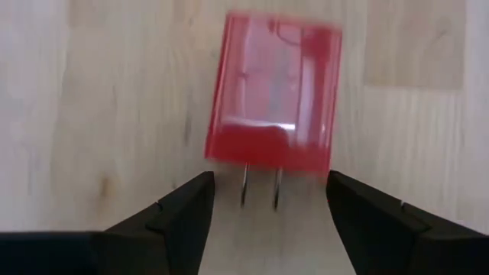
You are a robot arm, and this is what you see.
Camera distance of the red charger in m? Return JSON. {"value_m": 0.085}
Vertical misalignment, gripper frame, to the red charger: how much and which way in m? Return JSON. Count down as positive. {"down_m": -0.029}
